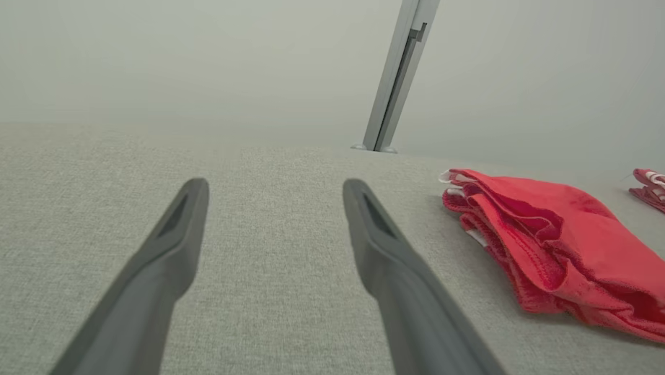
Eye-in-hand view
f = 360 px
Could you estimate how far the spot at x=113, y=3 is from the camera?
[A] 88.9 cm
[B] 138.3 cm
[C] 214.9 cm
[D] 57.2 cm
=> D
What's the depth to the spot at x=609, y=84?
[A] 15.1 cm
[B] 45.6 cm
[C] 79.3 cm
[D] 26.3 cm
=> C
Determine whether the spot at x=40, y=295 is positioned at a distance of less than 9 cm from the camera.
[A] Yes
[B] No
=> B
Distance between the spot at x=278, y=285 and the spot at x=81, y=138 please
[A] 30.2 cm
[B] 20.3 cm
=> A
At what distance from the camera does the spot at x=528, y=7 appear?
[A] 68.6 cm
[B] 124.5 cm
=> A
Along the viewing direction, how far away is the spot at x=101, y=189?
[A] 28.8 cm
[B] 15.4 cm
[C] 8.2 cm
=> A
